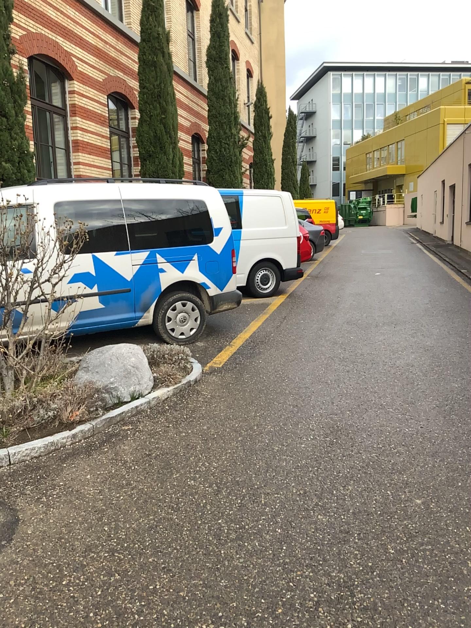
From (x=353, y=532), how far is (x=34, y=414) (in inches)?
86.8

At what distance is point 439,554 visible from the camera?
7.70 feet

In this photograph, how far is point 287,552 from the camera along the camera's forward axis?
93.6 inches

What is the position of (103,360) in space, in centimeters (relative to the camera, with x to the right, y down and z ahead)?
(-104, 42, 413)

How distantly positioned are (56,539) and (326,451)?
1671 millimetres

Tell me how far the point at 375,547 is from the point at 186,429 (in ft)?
5.46

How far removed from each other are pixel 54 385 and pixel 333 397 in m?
2.16

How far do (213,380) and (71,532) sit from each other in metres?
2.29

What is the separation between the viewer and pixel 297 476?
3.04 m

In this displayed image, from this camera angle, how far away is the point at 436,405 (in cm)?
400

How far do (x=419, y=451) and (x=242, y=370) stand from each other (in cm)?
197

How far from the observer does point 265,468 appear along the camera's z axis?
3131 millimetres

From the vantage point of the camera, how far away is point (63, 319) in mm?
4090

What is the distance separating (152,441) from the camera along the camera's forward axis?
3.53 m

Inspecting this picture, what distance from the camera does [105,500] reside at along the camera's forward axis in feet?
9.23

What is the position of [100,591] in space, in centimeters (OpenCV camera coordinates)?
(-55, 117, 214)

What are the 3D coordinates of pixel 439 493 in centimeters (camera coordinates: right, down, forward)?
(111, 101, 283)

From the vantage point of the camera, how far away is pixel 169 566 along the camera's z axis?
2281 mm
